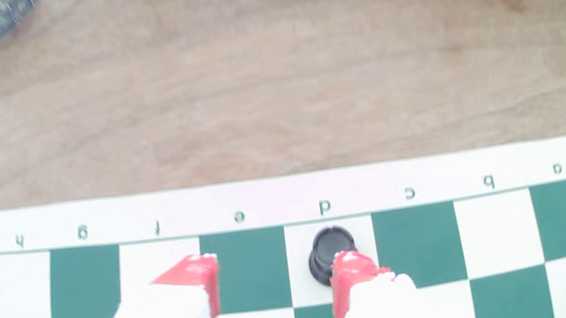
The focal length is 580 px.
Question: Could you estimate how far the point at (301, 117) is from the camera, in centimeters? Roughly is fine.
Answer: 27

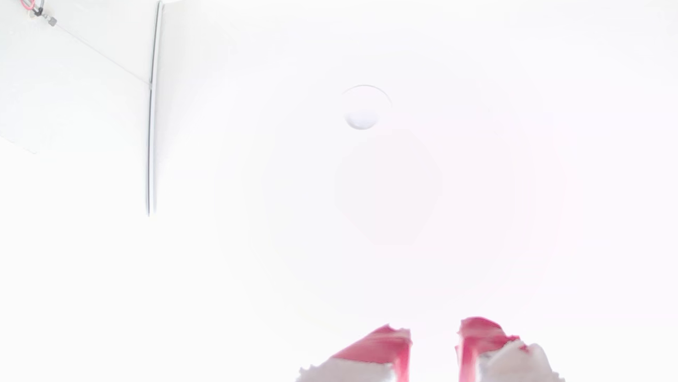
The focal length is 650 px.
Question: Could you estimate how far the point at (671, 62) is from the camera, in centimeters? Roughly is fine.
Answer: 32

